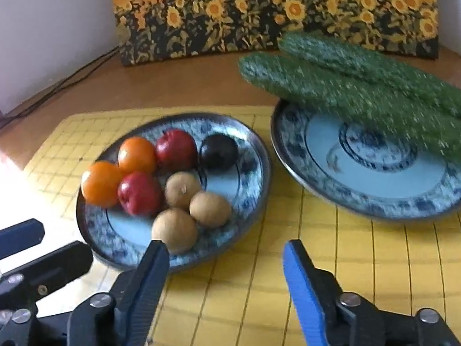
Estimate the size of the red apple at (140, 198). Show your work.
Real size: about 2.9 cm
Edges: (140, 171), (140, 216)
Size in the image = 216 - 171 = 45 px
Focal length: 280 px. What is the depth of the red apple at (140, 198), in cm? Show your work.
Depth = focal length * real size / size in the image = 280 * 2.9 / 45 = 18.0 cm
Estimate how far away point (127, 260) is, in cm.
15.8
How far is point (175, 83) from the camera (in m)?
0.334
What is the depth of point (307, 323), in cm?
7.9
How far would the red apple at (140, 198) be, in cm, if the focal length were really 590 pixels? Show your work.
Depth = focal length * real size / size in the image = 590 * 2.9 / 45 = 38.0 cm
